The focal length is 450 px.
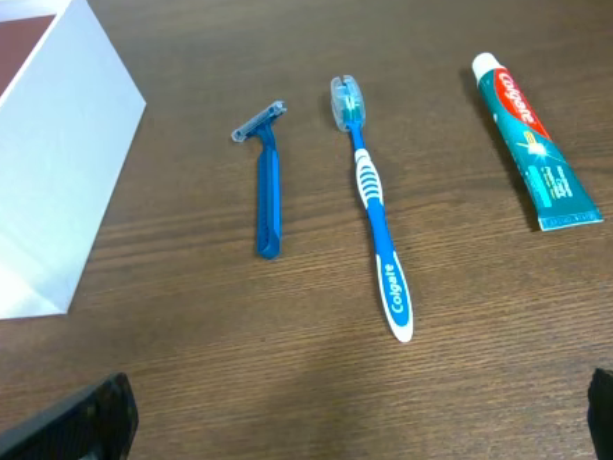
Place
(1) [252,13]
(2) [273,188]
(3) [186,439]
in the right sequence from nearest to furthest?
(3) [186,439], (2) [273,188], (1) [252,13]

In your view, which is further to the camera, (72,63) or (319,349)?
(72,63)

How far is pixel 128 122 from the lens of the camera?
0.350 meters

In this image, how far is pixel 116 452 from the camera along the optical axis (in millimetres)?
92

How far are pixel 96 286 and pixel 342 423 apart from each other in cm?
16.7

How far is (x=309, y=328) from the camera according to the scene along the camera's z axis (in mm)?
231

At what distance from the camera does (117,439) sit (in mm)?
93

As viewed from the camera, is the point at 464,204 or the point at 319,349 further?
the point at 464,204

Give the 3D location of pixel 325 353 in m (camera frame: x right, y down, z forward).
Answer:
(0.010, 0.061, 0.221)

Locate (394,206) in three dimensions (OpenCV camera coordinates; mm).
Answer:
(53, -14, 267)

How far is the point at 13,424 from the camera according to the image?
235 millimetres

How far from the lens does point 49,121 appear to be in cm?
26.2

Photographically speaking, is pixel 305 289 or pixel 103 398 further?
pixel 305 289

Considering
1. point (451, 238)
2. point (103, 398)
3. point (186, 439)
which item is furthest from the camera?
point (451, 238)

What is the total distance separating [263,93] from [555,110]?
0.708ft

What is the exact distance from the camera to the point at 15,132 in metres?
0.237

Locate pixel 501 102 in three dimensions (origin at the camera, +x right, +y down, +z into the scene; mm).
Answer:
(125, -82, 278)

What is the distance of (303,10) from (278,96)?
0.133m

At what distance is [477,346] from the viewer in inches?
8.10

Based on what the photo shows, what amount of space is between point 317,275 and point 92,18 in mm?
235

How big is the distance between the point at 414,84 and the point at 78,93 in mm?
227

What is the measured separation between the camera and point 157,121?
1.204ft

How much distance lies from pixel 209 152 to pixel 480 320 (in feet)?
0.717
